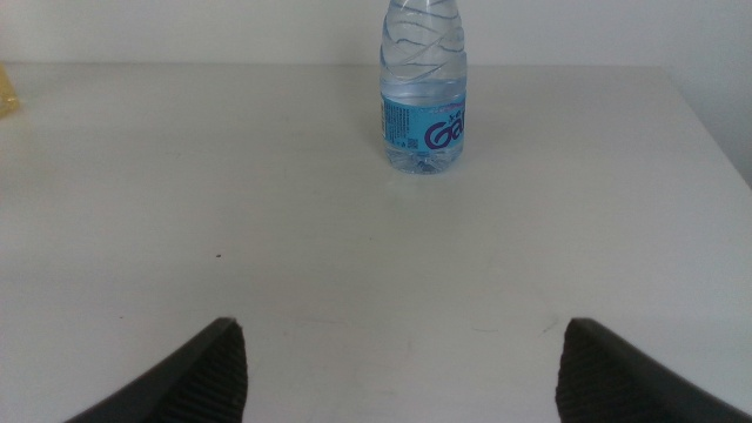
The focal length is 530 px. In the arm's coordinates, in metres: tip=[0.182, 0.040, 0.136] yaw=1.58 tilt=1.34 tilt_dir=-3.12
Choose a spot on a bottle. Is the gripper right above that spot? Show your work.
Bottle: pixel (424, 58)
Spot straight below the gripper: below the picture
Gap right in the picture ~ 0.026 m
Gap up in the picture ~ 0.296 m
Picture right, in the arm's axes = (cos(yaw), sin(yaw)) = (cos(1.58), sin(1.58)) = (-0.009, 1.000)
Picture up, in the arm's axes = (-sin(yaw), cos(yaw)) = (-1.000, -0.009)
Move = gap right * picture right + gap up * picture up = 0.026 * (-0.009, 1.000) + 0.296 * (-1.000, -0.009) = (-0.296, 0.023) m
Goal = tip + move = (0.182, 0.040) + (-0.296, 0.023) = (-0.114, 0.063) m
Length of the move = sqrt((-0.296)**2 + 0.023**2) = 0.297 m
Lined up (within 0.02 m)? 0.297 >= 0.02, so no
